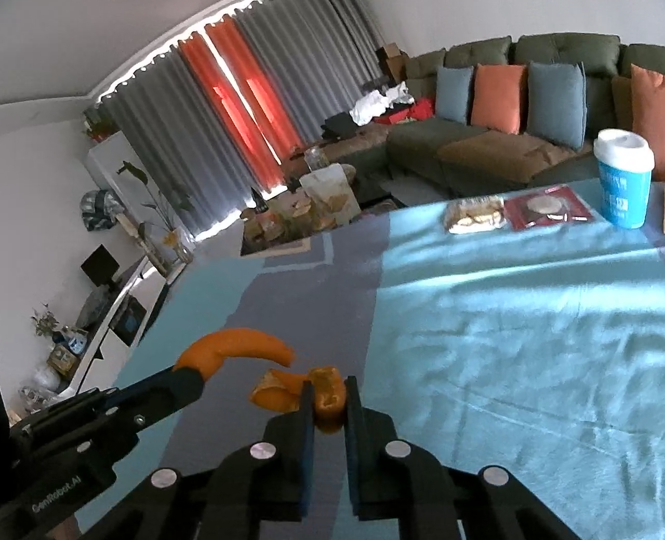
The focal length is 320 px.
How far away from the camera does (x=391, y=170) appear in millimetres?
2286

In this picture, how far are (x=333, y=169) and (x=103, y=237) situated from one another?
9.255 ft

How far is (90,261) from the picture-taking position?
7.596 feet

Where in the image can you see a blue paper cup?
(624, 182)

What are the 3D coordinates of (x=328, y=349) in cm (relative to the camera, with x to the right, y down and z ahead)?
(-0.3, 5.9, 23.4)

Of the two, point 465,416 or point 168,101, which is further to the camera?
point 168,101

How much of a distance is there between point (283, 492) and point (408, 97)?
3041 mm

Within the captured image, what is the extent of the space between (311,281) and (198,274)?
259mm

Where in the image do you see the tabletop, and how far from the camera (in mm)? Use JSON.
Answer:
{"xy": [531, 341], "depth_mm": 165}

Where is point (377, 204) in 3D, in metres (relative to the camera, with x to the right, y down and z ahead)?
(0.165, -0.243, 1.151)

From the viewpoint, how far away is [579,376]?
131 millimetres

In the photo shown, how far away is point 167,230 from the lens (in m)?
3.277

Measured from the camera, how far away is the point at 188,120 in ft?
10.475

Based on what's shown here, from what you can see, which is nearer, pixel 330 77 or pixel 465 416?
pixel 465 416

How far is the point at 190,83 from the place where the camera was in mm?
2987

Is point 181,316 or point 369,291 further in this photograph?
point 181,316

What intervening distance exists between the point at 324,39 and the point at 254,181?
1.945m

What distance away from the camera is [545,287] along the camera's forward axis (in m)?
0.190

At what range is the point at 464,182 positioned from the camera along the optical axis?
56.42 inches
